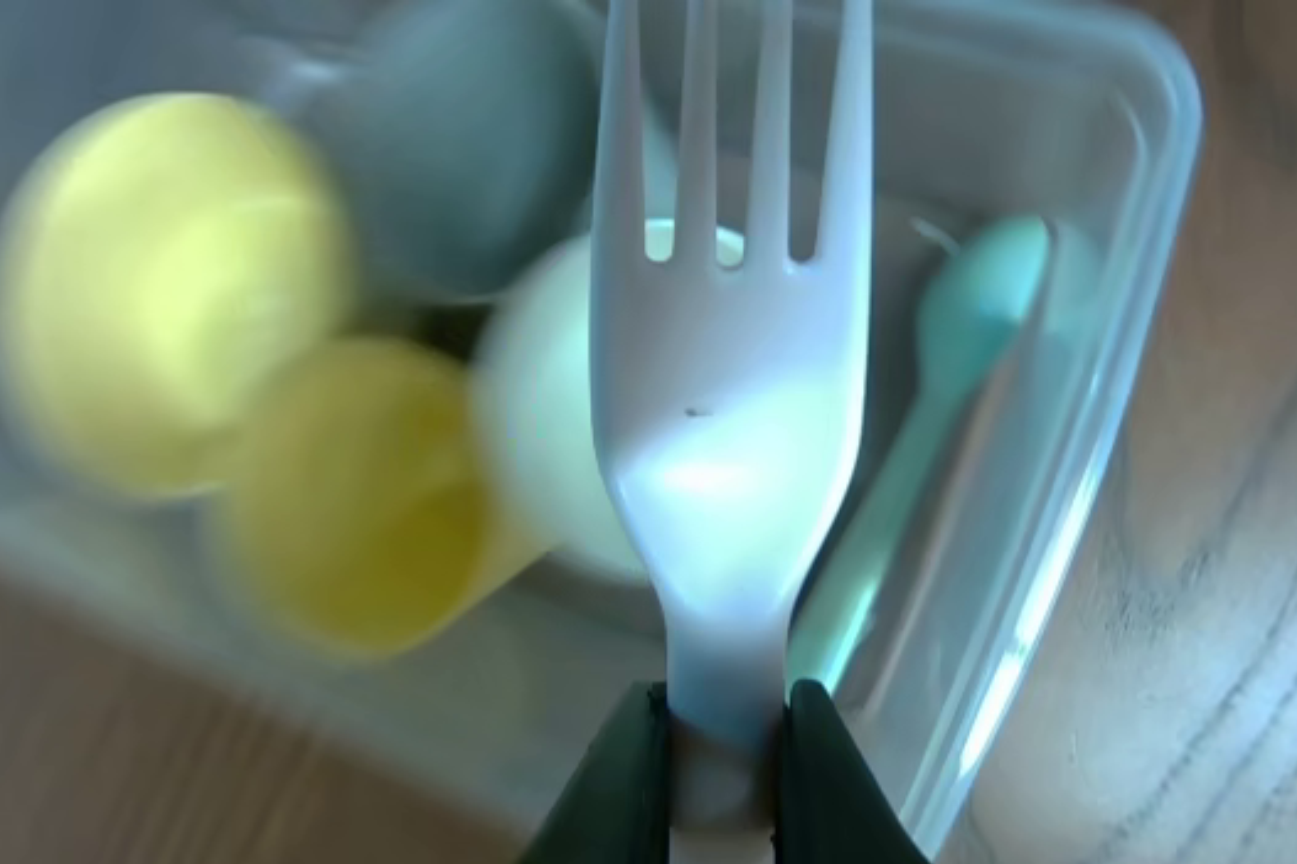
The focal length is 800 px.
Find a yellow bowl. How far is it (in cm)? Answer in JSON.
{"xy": [367, 537], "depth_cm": 20.0}
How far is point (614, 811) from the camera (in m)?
0.066
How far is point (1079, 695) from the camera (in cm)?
23.6
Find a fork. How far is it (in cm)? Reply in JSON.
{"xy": [729, 370], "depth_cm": 8.3}
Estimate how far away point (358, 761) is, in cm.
29.1
